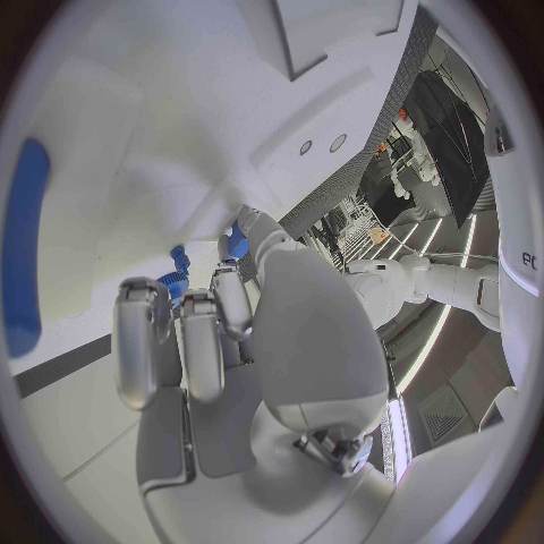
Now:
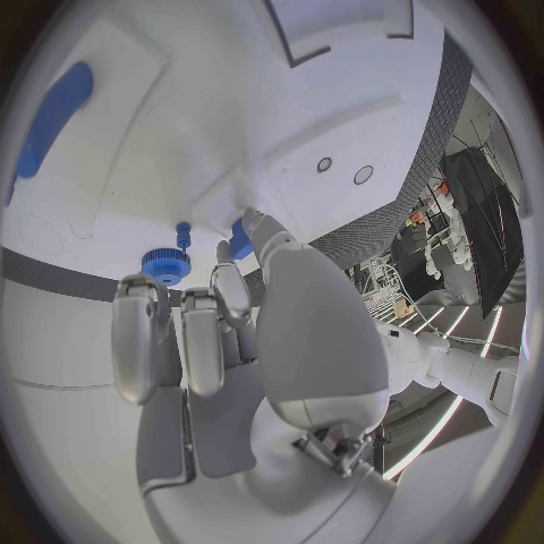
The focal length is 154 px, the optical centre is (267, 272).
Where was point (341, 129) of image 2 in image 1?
[321, 114]
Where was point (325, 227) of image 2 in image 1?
[304, 193]
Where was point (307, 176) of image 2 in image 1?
[291, 161]
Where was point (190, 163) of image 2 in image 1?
[179, 191]
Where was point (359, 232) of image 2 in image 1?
[332, 184]
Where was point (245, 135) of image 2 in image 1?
[232, 144]
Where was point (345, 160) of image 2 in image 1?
[323, 137]
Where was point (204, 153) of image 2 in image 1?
[192, 176]
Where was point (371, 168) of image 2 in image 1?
[344, 135]
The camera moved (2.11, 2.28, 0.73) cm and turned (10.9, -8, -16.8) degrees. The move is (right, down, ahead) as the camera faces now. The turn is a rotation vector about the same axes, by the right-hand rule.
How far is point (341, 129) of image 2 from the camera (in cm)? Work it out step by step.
Match in image 1: (321, 114)
Lens distortion: too large to triangulate
Estimated depth ≈ 8.2 cm
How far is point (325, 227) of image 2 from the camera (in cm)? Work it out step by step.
Match in image 1: (304, 193)
Lens distortion: too large to triangulate
Estimated depth ≈ 20.6 cm
